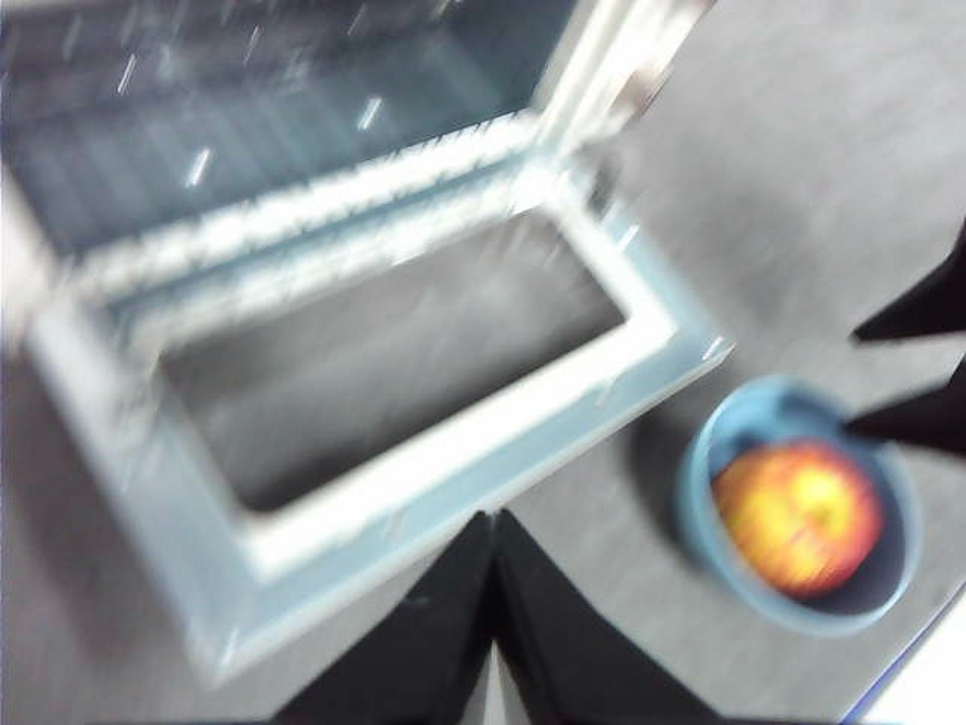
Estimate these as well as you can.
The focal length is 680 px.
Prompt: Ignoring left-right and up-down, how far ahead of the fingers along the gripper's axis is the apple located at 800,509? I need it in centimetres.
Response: Something like 17 centimetres.

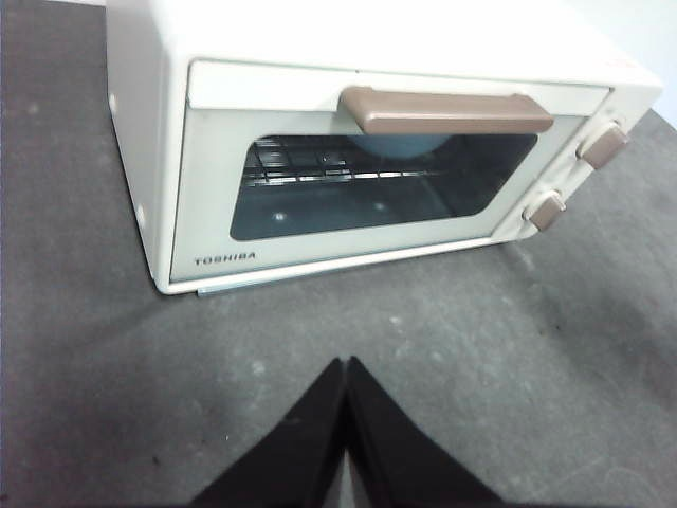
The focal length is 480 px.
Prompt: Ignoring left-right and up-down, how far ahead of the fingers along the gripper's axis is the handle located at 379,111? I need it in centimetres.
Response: Something like 14 centimetres.

